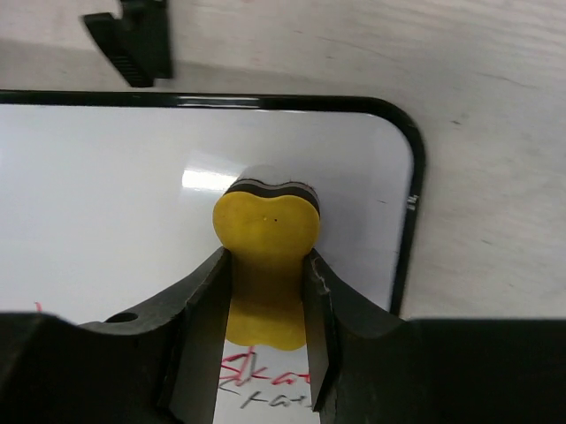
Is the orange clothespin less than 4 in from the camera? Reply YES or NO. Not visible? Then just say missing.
missing
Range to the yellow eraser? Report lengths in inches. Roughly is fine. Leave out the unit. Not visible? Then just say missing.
5
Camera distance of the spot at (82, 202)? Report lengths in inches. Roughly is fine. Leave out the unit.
6
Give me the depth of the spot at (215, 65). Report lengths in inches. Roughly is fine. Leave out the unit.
6
